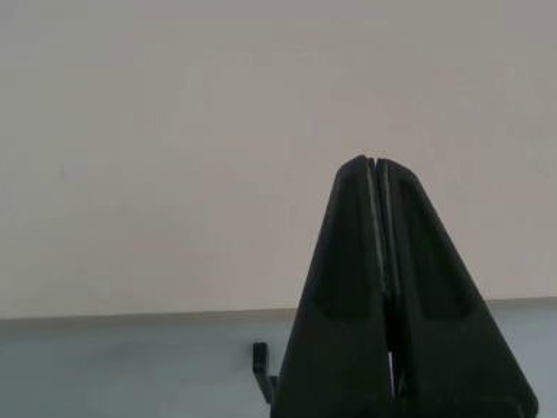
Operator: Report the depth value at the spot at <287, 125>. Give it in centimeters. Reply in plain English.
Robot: The camera is separated from the spot at <287, 125> by 41.0 cm.
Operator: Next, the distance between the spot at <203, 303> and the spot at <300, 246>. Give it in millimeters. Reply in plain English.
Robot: Between the spot at <203, 303> and the spot at <300, 246>, the distance is 74 mm.
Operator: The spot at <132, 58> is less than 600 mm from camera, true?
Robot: yes
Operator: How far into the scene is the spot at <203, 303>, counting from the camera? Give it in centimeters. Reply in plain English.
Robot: The spot at <203, 303> has a depth from the camera of 32.4 cm.
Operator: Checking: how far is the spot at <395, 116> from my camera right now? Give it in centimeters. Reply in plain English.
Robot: The depth of the spot at <395, 116> is 40.9 cm.
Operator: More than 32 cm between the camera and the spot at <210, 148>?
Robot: yes
